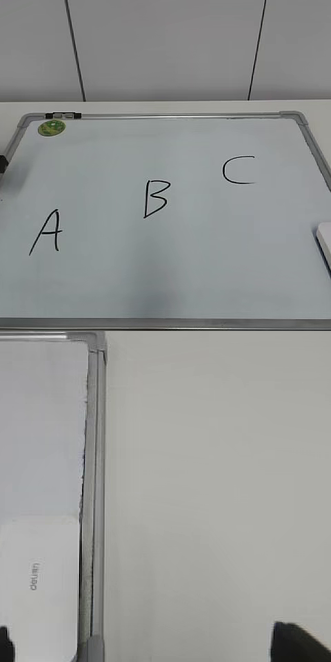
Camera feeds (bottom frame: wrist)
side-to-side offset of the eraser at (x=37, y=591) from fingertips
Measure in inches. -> 2.8 inches left.
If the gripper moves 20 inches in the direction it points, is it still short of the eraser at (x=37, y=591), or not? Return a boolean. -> False
